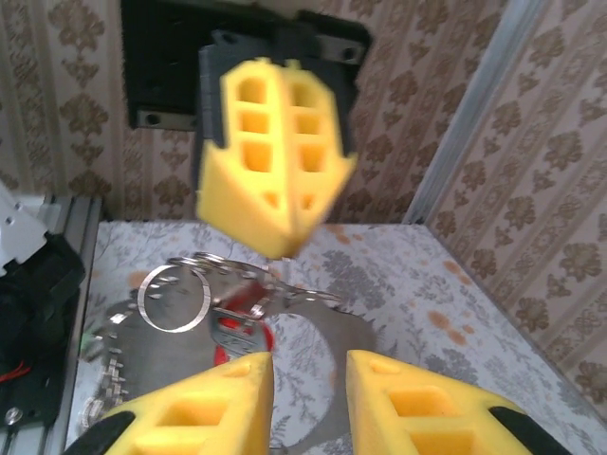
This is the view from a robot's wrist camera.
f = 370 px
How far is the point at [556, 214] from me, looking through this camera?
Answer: approx. 26.1 inches
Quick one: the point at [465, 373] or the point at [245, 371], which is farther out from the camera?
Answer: the point at [465, 373]
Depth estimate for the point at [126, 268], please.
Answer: approx. 22.2 inches
